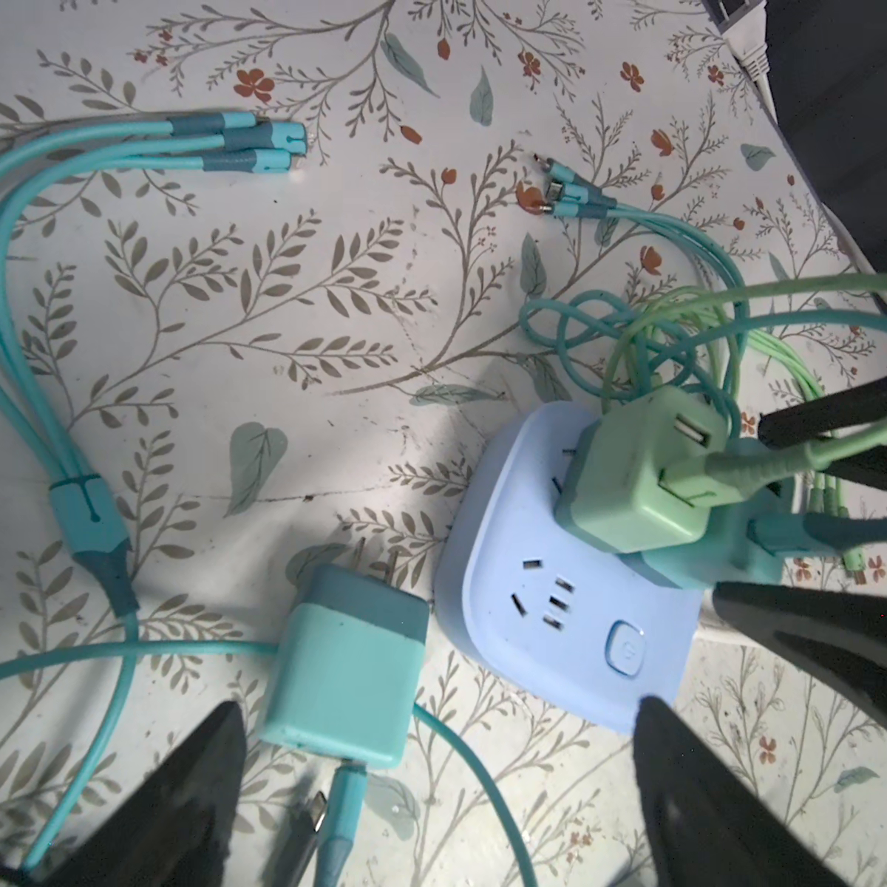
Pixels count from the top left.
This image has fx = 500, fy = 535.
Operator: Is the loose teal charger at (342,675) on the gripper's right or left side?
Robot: left
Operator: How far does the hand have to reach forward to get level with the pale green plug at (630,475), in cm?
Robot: 6.0
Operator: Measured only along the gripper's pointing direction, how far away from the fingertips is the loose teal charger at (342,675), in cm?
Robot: 3.8
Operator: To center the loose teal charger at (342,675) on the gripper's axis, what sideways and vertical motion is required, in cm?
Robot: left 2.6, down 3.1
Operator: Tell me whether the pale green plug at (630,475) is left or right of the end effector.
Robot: right
